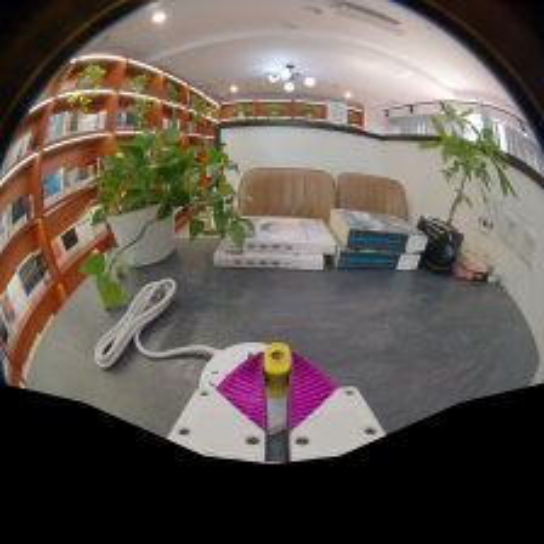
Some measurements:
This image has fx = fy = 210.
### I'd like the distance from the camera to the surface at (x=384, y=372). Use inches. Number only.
8.2

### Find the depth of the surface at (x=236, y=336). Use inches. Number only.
10.4

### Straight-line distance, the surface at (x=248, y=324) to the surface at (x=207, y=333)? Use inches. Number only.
2.3

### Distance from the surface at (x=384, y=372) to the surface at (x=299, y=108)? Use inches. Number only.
197.9

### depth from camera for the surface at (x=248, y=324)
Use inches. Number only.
11.2

